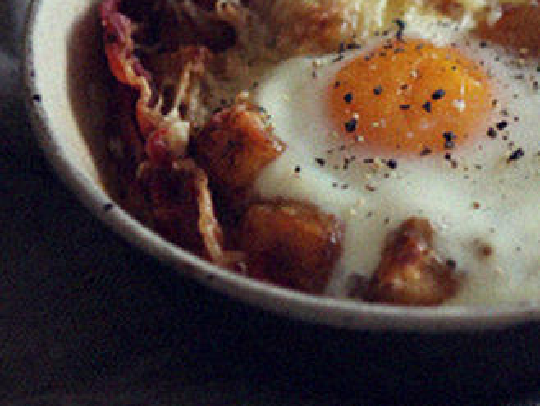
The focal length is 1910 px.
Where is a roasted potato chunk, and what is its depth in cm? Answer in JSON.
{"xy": [291, 244], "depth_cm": 34.9}
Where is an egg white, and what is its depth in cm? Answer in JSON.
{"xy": [468, 188], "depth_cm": 36.3}
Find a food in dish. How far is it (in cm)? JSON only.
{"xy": [434, 89], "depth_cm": 37.6}
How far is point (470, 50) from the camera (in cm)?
38.8
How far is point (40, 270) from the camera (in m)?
0.384
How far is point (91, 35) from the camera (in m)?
0.388
